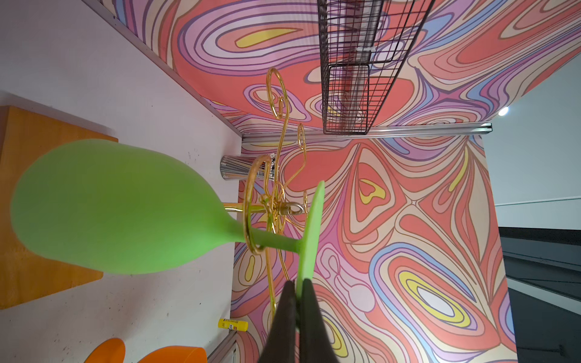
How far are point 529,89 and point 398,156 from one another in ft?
1.22

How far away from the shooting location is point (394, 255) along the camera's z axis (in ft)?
2.39

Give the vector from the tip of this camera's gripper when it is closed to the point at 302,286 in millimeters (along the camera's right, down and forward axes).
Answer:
(5, -8, -8)

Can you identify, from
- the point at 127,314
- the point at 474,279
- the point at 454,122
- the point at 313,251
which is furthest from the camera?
the point at 454,122

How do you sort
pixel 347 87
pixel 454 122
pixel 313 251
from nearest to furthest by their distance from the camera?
pixel 313 251, pixel 347 87, pixel 454 122

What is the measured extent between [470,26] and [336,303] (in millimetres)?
812

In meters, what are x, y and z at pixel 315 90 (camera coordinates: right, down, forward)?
(0.069, -0.247, 0.609)

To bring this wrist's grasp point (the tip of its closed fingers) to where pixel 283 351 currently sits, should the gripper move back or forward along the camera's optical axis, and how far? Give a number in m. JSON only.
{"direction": "back", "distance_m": 0.036}

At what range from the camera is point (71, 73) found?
0.985 ft

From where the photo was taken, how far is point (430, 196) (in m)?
0.74

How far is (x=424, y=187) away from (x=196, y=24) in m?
0.83

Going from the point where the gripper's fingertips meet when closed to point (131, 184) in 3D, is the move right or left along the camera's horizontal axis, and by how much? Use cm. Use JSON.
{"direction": "left", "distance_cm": 8.7}

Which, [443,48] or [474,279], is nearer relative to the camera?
[443,48]

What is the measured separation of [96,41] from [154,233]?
0.41 meters

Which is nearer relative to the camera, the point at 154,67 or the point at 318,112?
the point at 154,67

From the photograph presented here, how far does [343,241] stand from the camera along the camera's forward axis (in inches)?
30.37

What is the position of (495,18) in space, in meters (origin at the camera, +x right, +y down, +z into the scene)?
(0.394, -0.291, 0.393)

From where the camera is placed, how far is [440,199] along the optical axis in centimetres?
73.3

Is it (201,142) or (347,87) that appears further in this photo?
(201,142)

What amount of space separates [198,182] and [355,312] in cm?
79.4

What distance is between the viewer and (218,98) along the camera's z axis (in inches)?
25.22

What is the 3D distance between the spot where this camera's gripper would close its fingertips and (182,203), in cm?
7.6

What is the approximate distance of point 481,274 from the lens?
26.20 inches

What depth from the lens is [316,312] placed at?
0.239 feet

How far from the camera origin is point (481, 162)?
2.402 feet

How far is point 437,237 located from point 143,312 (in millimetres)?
867

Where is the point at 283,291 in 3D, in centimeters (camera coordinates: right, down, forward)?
(-0.4, 4.4, 8.4)
